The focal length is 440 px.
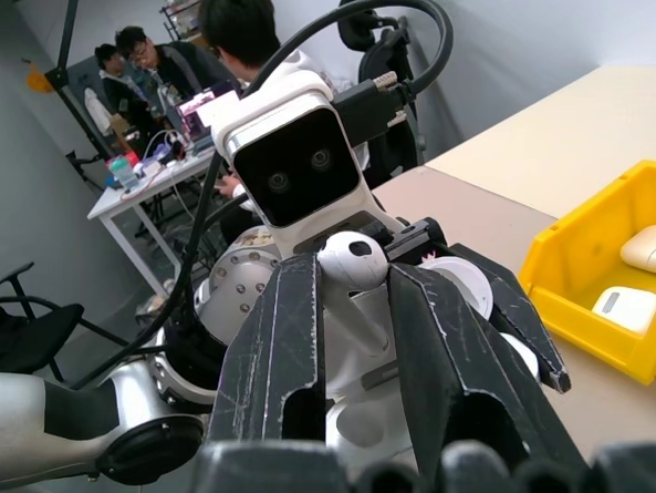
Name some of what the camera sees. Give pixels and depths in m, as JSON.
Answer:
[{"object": "tiny glossy white earbud", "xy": [350, 262], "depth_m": 0.097}]

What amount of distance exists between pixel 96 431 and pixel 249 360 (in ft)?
0.884

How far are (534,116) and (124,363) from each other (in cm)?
72.9

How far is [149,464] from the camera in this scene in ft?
0.923

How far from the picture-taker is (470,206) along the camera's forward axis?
582mm

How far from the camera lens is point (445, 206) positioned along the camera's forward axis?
612mm

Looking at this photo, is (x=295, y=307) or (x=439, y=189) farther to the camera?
(x=439, y=189)

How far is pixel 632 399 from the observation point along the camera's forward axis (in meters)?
0.281

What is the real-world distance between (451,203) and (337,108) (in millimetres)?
480

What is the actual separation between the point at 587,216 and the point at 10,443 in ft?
1.409

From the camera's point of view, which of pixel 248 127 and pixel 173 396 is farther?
pixel 173 396

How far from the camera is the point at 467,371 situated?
0.062m

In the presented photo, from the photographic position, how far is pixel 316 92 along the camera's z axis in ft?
0.510

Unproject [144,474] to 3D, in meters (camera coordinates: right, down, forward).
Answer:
(-0.122, 0.151, 0.285)

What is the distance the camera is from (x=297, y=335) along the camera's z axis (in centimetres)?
6.7

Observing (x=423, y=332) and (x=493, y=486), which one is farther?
(x=423, y=332)

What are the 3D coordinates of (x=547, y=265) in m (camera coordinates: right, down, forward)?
(0.176, 0.015, 0.351)

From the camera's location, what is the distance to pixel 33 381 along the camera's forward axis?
268 millimetres
